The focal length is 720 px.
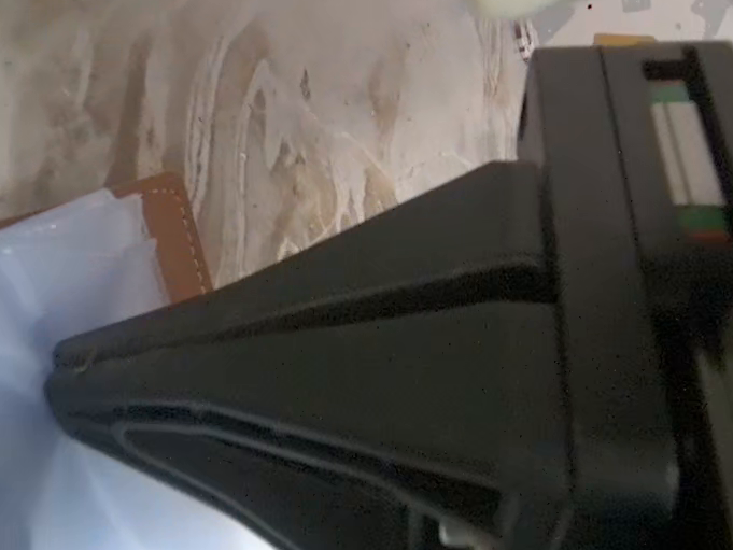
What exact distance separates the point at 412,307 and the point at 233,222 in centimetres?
9.7

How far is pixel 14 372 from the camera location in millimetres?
111

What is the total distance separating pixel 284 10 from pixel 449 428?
6.85 inches

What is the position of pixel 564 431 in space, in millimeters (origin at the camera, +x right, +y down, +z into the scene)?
(19, 15, 79)

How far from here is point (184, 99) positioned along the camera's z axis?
0.172 meters

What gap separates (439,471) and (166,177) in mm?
97

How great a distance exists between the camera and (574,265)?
9.2cm

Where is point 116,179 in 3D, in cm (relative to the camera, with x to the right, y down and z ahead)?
(-5.4, -1.9, 14.8)

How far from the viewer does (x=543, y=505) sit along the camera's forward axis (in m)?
0.077

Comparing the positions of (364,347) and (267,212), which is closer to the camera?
(364,347)

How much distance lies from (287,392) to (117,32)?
0.324ft

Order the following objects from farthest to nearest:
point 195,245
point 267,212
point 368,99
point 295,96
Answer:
point 368,99, point 295,96, point 267,212, point 195,245

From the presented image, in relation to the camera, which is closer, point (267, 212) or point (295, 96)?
point (267, 212)

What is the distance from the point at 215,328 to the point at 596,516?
54 millimetres

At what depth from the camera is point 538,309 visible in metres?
0.090

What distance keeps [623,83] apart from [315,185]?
0.126 metres

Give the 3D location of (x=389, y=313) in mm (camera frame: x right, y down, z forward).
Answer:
(2, 5, 100)

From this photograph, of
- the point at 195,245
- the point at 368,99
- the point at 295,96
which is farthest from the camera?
the point at 368,99

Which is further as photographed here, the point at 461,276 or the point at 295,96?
the point at 295,96

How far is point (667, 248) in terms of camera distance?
9.5 centimetres

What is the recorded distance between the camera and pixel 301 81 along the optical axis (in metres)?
0.231

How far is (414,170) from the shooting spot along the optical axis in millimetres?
311

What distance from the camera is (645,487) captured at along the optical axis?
7.5cm
